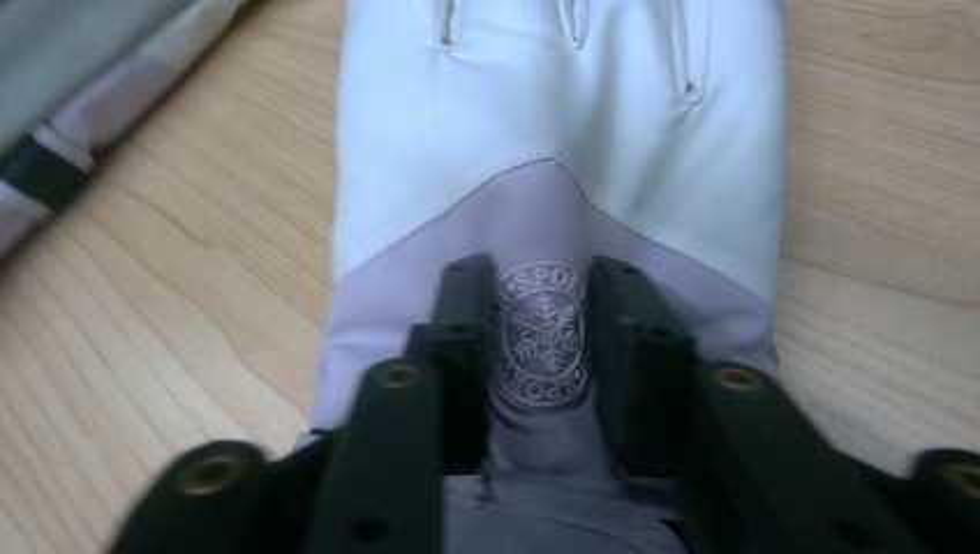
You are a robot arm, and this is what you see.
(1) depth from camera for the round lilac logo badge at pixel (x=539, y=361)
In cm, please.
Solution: The round lilac logo badge at pixel (x=539, y=361) sits about 8.6 centimetres away.
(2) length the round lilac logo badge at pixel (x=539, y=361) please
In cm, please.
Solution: That's around 2.6 centimetres.
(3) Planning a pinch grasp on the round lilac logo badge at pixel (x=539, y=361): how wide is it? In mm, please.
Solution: Best guess: 15 millimetres.
